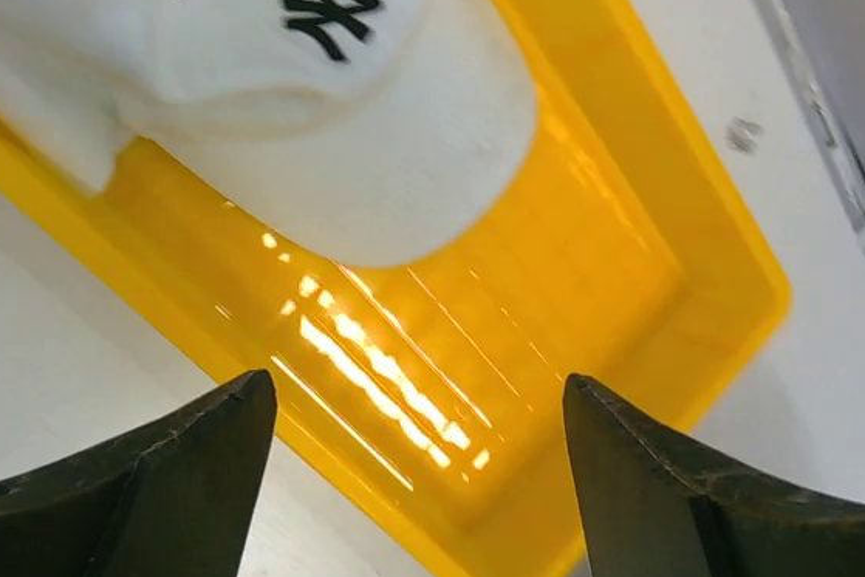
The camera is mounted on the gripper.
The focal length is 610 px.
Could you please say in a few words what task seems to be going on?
Picking or placing a cap
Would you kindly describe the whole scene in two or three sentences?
A white cap with a black embroidered marking lies in a shiny yellow tray on a pale surface. Two dark gripper fingers reach in from the bottom corners, with nothing held between them. Bright light reflects off the bottom of the tray.
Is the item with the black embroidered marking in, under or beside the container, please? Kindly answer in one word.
In
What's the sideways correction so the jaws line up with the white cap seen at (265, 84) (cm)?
left by 6.0 centimeters
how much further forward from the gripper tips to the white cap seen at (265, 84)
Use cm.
12.9 centimeters
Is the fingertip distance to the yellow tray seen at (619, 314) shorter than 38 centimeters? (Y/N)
Y
